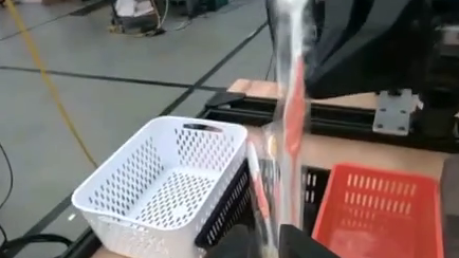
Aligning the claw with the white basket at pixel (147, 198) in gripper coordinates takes 13 cm to the left and 14 cm down.
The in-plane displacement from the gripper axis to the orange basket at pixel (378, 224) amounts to 16 cm to the right and 13 cm down.
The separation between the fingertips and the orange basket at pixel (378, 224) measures 34 cm.
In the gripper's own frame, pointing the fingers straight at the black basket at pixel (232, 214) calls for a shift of 1 cm to the left and 12 cm down.
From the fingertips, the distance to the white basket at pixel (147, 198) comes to 39 cm.
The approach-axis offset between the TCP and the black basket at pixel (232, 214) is 27 cm.
